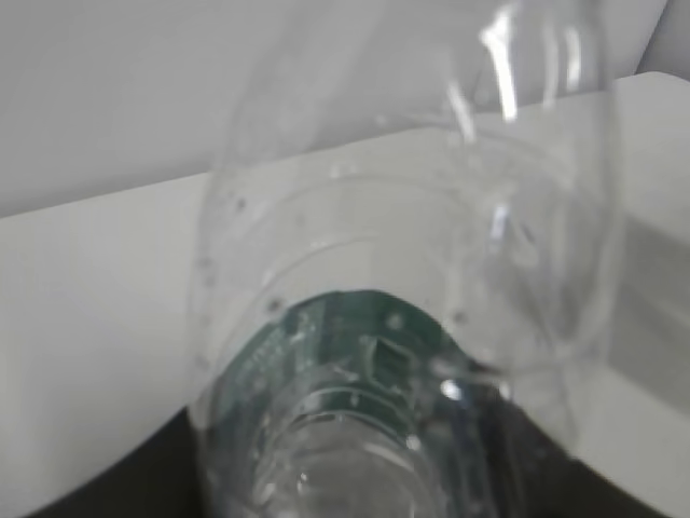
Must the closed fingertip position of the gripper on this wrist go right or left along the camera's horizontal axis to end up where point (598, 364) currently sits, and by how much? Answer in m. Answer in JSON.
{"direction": "right", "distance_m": 0.106}

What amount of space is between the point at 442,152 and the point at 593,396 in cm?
22.1

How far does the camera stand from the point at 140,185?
299 millimetres

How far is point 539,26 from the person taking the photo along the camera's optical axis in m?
0.51

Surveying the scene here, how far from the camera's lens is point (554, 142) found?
44.6 centimetres

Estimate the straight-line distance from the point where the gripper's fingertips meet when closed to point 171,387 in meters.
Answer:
0.09

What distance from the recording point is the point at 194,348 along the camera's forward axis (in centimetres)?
20.0

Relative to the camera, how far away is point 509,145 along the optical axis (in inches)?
16.72

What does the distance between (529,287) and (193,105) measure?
204 mm

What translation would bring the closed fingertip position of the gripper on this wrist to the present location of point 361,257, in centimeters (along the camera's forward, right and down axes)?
(14.4, 0.6, -2.3)

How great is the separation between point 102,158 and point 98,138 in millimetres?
11

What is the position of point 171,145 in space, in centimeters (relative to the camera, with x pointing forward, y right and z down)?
(30.0, -9.7, -5.4)

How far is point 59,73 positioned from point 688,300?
33.0 centimetres

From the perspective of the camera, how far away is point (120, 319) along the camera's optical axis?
0.21 metres

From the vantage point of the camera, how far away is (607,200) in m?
0.37

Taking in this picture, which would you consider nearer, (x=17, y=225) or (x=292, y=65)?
(x=17, y=225)

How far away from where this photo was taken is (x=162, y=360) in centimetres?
19.3

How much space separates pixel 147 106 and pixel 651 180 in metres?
0.37

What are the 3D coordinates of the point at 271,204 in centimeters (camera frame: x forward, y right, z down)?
(29.2, -4.1, -2.0)

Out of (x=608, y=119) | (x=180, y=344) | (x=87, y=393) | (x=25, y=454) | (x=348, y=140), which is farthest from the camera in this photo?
(x=608, y=119)

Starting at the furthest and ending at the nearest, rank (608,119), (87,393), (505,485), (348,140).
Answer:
(608,119) → (348,140) → (87,393) → (505,485)

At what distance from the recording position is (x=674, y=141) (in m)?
0.50

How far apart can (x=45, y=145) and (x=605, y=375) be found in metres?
0.27

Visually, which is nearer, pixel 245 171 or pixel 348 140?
pixel 245 171

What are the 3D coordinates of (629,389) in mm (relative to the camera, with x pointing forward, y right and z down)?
(221, 117, 61)

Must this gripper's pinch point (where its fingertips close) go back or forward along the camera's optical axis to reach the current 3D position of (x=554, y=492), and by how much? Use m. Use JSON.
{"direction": "back", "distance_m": 0.049}

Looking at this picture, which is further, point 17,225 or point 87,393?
point 17,225
